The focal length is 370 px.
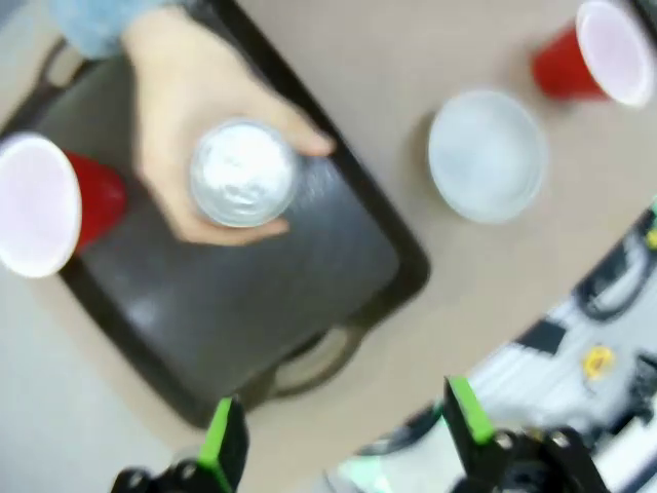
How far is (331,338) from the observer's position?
0.347 metres

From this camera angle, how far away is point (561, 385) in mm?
618

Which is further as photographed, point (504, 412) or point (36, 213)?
point (504, 412)

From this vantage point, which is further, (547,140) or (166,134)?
(547,140)

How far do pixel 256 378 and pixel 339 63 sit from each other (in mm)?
308

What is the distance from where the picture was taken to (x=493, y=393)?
0.585 metres

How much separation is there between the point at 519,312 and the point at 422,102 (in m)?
0.235

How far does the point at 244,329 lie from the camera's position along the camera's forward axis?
338mm

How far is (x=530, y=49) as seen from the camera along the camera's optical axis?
0.302 meters

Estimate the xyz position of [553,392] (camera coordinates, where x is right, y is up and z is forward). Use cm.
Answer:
(47.1, -27.9, 61.4)

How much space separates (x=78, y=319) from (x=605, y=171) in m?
0.584

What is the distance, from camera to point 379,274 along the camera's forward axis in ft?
1.124

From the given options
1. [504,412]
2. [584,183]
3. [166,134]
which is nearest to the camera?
[166,134]

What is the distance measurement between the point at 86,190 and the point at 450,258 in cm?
31.8

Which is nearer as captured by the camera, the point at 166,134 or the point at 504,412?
the point at 166,134

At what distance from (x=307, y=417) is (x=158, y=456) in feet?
0.618

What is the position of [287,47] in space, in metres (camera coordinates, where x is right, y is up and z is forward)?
(-0.029, 0.183, 0.294)

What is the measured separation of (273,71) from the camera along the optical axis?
0.291 metres

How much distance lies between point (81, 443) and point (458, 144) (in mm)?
538

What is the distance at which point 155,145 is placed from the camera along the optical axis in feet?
0.602

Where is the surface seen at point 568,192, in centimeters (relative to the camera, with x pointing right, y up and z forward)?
(26.1, 6.5, 32.9)

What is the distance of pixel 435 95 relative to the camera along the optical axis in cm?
32.3

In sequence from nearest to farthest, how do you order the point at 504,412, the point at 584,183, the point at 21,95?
the point at 21,95 < the point at 584,183 < the point at 504,412
